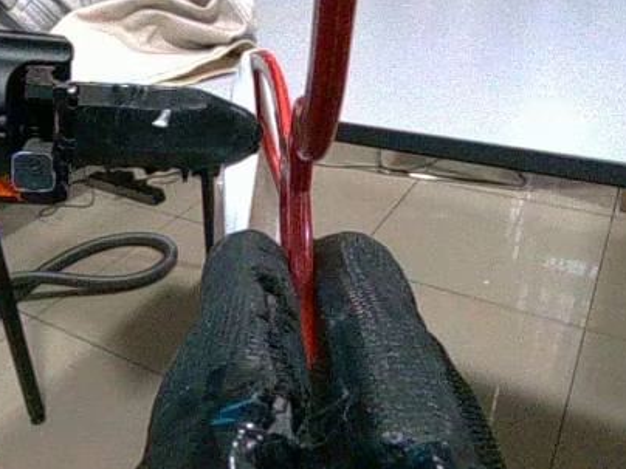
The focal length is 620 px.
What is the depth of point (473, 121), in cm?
48.5
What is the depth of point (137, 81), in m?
0.62
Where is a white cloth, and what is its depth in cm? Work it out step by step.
Pixel: (149, 19)
Opposite edges: (24, 24), (253, 11)
Span in the image = sqrt((253 - 24)^2 + (24 - 11)^2) = 229 px
Physical span: about 27.9 cm
Distance from the camera = focal length * physical span / span in the image = 620 * 27.9 / 229 = 75.5 cm
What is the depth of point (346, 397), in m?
0.06
